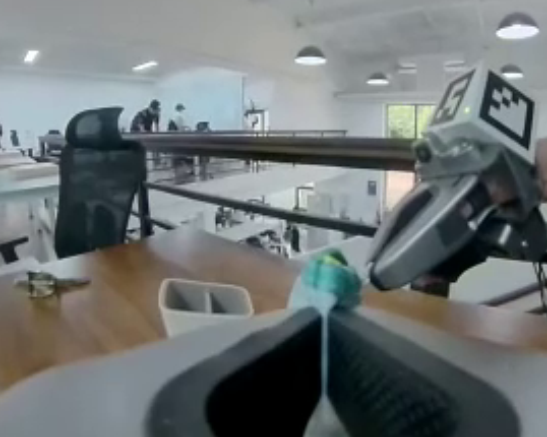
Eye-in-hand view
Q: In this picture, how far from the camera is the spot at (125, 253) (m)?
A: 0.790 metres
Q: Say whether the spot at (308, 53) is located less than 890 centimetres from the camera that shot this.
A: yes
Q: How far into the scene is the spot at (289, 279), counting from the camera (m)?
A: 0.648 metres
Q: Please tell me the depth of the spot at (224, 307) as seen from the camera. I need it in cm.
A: 50.3 centimetres
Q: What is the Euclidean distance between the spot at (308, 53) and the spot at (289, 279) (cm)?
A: 445.8 centimetres
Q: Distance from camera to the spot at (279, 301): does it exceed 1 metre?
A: no
